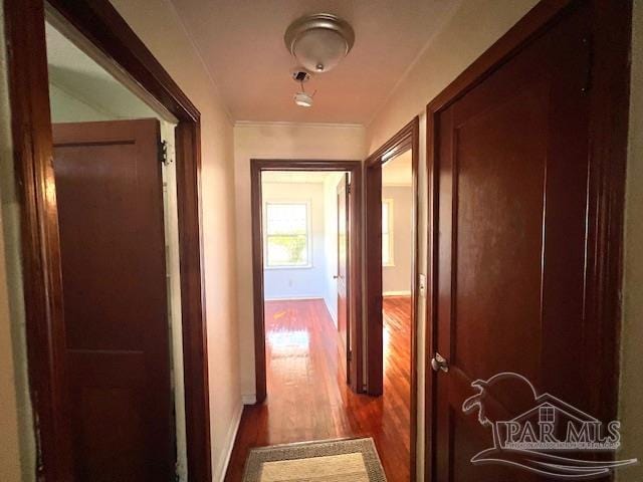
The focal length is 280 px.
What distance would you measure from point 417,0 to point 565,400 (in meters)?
1.33

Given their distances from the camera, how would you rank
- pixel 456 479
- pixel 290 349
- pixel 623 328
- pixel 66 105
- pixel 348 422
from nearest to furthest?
pixel 623 328 → pixel 456 479 → pixel 66 105 → pixel 348 422 → pixel 290 349

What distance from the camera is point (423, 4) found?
1041mm

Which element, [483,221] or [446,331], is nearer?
[483,221]

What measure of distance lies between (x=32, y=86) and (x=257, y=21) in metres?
0.91

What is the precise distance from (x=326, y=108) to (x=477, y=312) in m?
1.61

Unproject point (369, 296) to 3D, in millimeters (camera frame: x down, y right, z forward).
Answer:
(455, 389, 2303)

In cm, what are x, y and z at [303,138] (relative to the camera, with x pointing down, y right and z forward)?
(-83, -14, 227)

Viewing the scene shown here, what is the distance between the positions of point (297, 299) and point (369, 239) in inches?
145

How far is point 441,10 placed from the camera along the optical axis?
107cm

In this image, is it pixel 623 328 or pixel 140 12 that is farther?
pixel 140 12

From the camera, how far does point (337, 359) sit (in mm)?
3041

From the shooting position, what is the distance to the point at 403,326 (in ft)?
13.4

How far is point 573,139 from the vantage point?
2.16ft

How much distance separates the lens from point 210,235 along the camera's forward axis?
1551 millimetres

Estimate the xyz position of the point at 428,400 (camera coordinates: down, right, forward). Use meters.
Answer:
(0.73, 0.49, 1.29)

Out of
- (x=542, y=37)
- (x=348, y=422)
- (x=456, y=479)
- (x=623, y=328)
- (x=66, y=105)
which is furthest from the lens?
(x=348, y=422)

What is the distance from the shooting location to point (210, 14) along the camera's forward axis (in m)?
1.08

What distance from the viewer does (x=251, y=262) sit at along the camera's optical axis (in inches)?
89.9

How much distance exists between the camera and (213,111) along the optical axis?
1.64 meters

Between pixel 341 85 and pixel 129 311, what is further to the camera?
pixel 341 85

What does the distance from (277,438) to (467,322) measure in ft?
5.29

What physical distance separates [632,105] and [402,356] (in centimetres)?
299
